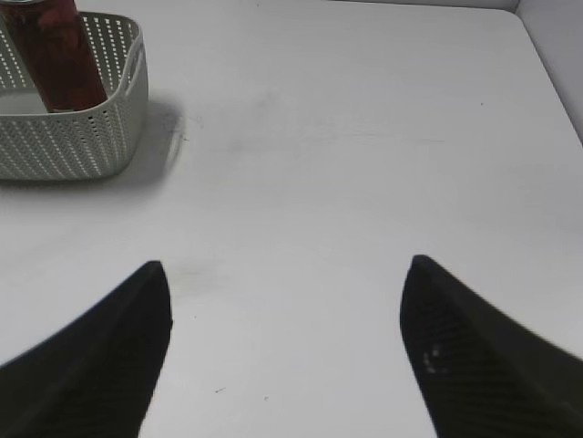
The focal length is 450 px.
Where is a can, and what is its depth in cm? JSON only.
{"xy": [59, 55], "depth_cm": 34.5}
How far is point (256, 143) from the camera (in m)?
0.445
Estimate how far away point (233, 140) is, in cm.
44.8
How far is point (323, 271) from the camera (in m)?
0.354
